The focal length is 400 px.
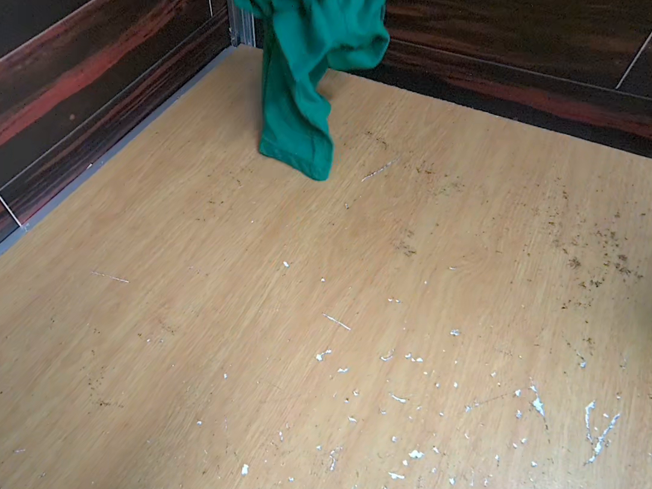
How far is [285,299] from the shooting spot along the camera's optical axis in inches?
16.74

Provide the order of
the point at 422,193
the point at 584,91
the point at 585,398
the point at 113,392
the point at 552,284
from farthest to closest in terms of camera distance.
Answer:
the point at 584,91 → the point at 422,193 → the point at 552,284 → the point at 585,398 → the point at 113,392

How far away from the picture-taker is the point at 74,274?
0.421 meters

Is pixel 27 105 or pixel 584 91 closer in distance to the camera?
pixel 27 105

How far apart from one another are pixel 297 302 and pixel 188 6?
1.636 ft

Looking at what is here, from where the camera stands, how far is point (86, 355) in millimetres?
363

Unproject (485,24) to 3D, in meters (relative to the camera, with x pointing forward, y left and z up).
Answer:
(0.617, -0.200, 0.267)

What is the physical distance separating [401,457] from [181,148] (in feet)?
1.522

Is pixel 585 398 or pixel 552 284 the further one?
pixel 552 284

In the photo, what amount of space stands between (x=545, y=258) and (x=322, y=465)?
32.2 centimetres

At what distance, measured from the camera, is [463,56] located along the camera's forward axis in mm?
649

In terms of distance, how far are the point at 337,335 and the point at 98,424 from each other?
239 millimetres

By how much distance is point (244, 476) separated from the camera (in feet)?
1.032

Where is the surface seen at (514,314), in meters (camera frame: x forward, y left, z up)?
(0.441, -0.181, -0.067)

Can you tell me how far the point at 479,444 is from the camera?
356 mm

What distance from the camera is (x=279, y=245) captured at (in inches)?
18.50

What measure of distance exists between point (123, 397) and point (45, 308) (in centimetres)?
14.5

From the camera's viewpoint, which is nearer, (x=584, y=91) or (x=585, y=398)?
(x=585, y=398)

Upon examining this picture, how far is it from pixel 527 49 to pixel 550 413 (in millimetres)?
444

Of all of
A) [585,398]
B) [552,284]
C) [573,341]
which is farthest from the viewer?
[552,284]

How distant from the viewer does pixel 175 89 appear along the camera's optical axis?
2.198 ft

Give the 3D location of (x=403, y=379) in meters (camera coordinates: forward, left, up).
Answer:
(0.384, -0.068, -0.118)

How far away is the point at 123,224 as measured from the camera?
47.4 cm
